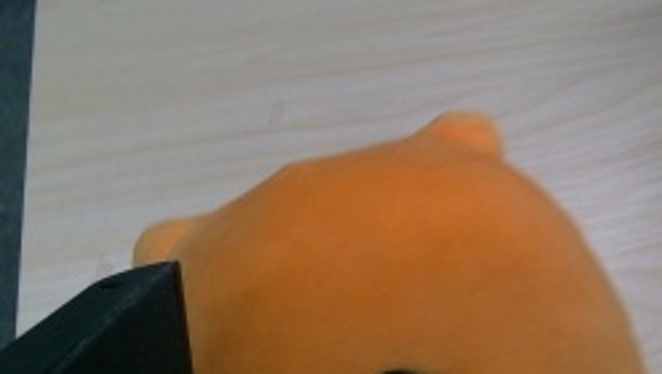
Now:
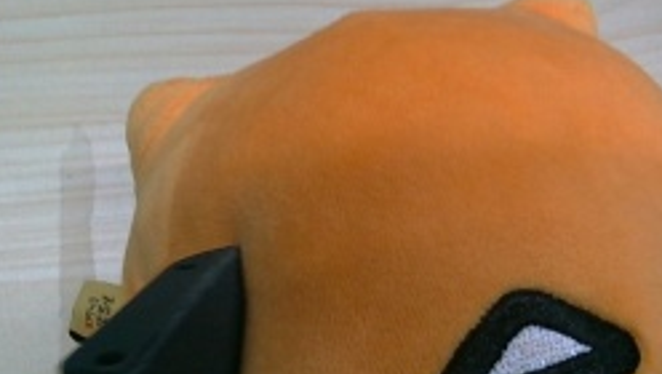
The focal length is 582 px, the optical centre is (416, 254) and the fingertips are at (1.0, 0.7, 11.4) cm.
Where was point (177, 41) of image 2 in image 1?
[178, 174]
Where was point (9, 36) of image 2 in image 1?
[42, 187]
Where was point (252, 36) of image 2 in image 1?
[239, 162]
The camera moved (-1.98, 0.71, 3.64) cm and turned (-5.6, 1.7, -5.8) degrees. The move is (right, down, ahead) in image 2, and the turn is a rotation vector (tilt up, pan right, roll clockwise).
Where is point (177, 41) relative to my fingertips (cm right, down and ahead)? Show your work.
In image 1: (178, 174)
Lens distortion: small
Without the rotation = (178, 174) rotated by (5.6, -1.7, 5.8) degrees = (165, 88)
Shift in y = 88 - 41 = 47 px
Pixels from centre = 88 - 254 = -166 px
Depth = (focal length * move down - pixels from centre * move ahead) / shift = (582 * 0.71 - (-166) * 3.64) / 47 = (413.22 - (-604.24)) / 47 = 1017.46 / 47 = 21.6 cm
Right of the camera = (x - centre x) * depth / focal length = (177 - 416) * 21.6 / 582 = -8.9 cm
Down from the camera = (y - centre y) * depth / focal length = (41 - 254) * 21.6 / 582 = -7.9 cm
From the fingertips = (right, down, depth) - fingertips = (-8.9, -7.9, 21.6) - (1.0, 0.7, 11.4) = (-9.9, -8.6, 10.2) cm
Would closing now pinch that exact spot? no
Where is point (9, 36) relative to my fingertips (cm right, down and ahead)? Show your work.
In image 1: (42, 187)
Lens distortion: small
Without the rotation = (42, 187) rotated by (5.6, -1.7, 5.8) degrees = (21, 86)
Shift in y = 86 - 36 = 50 px
Pixels from centre = 86 - 254 = -168 px
Depth = (focal length * move down - pixels from centre * move ahead) / shift = (582 * 0.71 - (-168) * 3.64) / 50 = (413.22 - (-611.52)) / 50 = 1024.74 / 50 = 20.5 cm
Right of the camera ~ -14.6 cm
Down from the camera ~ -7.8 cm
From the fingertips = (right, down, depth) - fingertips = (-14.6, -7.8, 20.5) - (1.0, 0.7, 11.4) = (-15.6, -8.5, 9.1) cm
Would closing now pinch that exact spot? no
